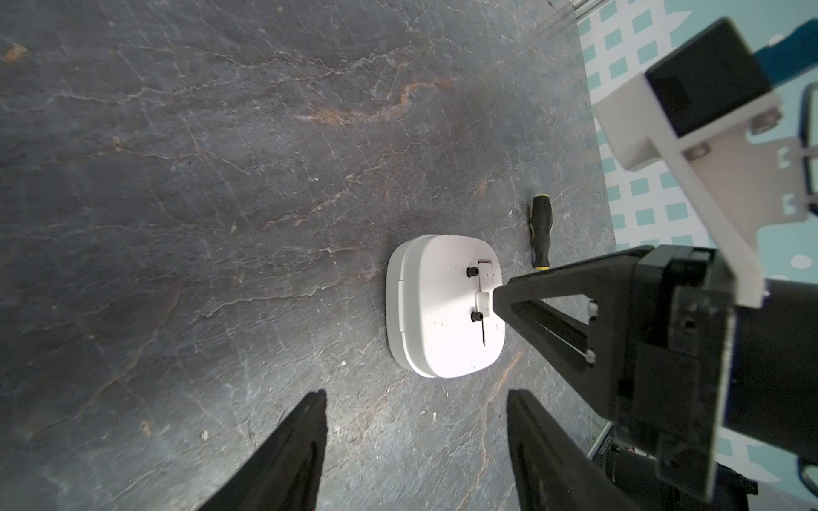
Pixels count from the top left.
The alarm, left or right of the fingertips, and how much? Don't use digits. right by thirteen millimetres
how far do the fingers have to go forward to get to the alarm
Don't use digits. eighty millimetres
